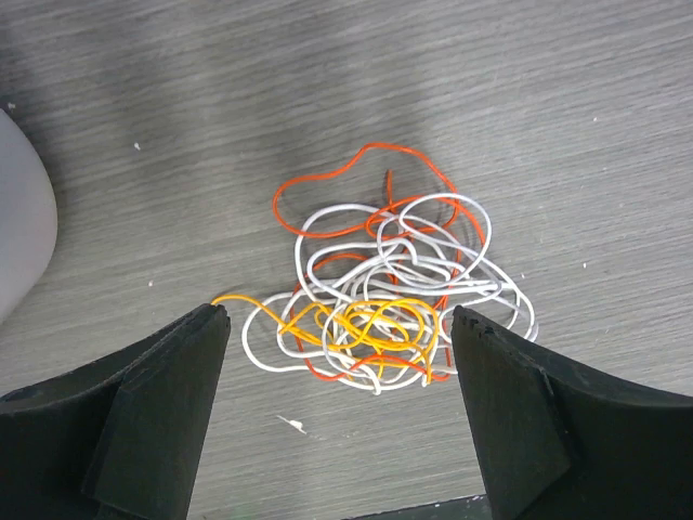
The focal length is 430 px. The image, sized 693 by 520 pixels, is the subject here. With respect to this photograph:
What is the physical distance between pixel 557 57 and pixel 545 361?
0.516ft

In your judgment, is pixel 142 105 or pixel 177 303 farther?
pixel 177 303

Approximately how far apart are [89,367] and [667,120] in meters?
0.254

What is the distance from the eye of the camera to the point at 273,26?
18.1 centimetres

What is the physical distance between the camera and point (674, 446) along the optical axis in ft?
0.168

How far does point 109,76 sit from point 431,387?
238mm

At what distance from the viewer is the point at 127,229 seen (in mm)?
215

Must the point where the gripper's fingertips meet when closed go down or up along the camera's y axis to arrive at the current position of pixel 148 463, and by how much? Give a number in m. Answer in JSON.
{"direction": "down", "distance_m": 0.025}

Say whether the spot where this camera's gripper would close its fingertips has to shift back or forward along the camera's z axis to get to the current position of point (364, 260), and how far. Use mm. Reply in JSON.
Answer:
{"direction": "forward", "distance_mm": 75}

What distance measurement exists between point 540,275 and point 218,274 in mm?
177

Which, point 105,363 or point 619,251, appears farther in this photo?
point 619,251

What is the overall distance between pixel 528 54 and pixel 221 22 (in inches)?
5.33

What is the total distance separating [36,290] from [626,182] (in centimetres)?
31.6

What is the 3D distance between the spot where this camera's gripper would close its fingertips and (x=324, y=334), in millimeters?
59

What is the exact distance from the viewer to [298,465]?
11.35 inches

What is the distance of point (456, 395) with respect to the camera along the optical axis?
26.8 centimetres

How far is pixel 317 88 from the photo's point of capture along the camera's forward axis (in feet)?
0.628

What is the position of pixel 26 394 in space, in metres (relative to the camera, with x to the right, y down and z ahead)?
(-0.056, 0.023, 0.073)

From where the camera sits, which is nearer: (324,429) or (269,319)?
(269,319)

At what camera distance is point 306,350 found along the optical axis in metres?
0.248

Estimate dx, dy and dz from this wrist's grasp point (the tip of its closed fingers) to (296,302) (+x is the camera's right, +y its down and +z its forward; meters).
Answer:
(-0.025, 0.004, 0.087)

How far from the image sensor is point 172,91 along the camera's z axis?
0.622 feet

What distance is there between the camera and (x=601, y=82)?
19.4cm

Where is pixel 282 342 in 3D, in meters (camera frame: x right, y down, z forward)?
(-0.034, 0.041, 0.218)

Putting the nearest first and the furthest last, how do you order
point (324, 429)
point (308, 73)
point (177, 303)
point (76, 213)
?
point (308, 73) < point (76, 213) < point (177, 303) < point (324, 429)

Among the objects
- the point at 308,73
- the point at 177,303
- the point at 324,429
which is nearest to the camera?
the point at 308,73

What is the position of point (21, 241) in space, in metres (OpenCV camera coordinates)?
(-0.132, -0.009, 0.170)
